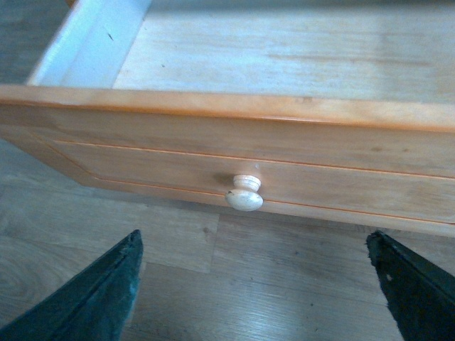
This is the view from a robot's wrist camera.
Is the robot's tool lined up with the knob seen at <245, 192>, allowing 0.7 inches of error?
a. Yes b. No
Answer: b
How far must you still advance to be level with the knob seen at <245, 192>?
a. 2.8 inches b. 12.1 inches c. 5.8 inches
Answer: a
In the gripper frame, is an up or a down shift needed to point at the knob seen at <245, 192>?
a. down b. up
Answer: a
